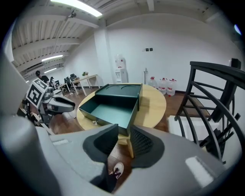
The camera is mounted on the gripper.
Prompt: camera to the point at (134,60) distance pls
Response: 160.8 cm or so.

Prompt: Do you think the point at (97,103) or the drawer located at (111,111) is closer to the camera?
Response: I'd say the drawer located at (111,111).

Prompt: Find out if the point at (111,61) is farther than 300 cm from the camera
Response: no

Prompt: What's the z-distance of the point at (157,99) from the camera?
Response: Approximately 28.7 cm.

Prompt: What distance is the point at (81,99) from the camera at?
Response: The point at (81,99) sits about 193.9 cm away.

